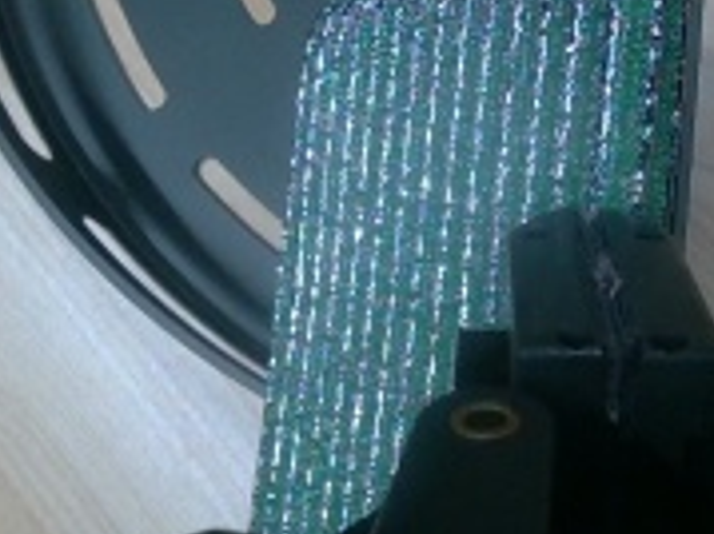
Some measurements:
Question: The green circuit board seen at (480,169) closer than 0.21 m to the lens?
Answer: Yes.

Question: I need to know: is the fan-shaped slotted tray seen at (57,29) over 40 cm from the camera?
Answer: No.

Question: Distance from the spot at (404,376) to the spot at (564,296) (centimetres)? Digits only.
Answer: 7.1

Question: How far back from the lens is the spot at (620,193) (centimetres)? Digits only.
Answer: 11.7

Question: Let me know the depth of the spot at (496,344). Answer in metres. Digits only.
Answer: 0.093

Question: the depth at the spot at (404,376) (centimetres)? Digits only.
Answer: 15.6

